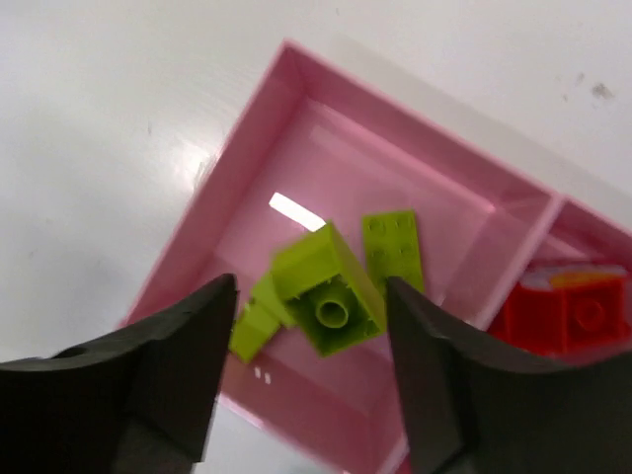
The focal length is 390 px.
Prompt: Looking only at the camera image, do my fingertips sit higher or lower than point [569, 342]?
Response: Higher.

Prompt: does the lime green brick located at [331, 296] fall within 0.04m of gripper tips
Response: Yep.

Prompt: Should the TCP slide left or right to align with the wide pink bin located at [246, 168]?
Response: Left.

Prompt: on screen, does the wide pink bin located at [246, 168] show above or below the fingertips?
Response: Above.

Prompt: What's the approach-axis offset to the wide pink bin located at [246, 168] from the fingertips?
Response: About 0.095m.

